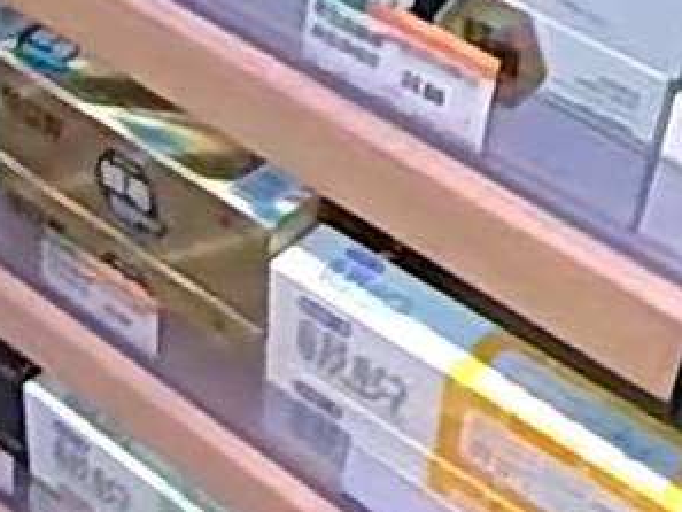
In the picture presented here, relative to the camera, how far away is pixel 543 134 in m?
0.573

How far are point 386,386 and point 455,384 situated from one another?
38mm

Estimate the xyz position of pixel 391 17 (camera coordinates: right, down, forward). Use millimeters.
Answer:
(17, -81, 594)

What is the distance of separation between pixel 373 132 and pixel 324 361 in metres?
0.164

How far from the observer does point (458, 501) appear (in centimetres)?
72.9

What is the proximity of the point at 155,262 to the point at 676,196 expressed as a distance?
30.5 centimetres

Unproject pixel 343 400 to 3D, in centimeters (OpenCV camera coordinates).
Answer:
(0.1, 6.2, 74.4)

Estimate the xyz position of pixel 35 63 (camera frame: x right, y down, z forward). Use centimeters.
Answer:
(-14.2, -9.0, 79.9)

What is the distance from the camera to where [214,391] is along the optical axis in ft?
2.646

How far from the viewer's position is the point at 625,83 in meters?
0.539

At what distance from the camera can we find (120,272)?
0.807m

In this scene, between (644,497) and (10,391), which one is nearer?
(644,497)

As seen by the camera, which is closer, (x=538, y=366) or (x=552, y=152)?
(x=552, y=152)

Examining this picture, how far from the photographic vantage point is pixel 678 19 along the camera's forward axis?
51.6 centimetres

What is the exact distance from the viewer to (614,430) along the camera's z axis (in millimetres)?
668

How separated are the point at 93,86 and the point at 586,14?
313 mm

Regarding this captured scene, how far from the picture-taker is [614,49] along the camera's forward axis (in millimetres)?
535

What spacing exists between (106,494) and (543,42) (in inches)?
19.58

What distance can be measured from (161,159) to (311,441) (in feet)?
0.470

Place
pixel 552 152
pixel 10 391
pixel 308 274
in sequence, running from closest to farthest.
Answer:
1. pixel 552 152
2. pixel 308 274
3. pixel 10 391

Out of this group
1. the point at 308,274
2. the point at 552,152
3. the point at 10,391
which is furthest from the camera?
the point at 10,391

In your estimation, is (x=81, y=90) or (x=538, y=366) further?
(x=81, y=90)

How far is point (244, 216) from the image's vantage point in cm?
72.9
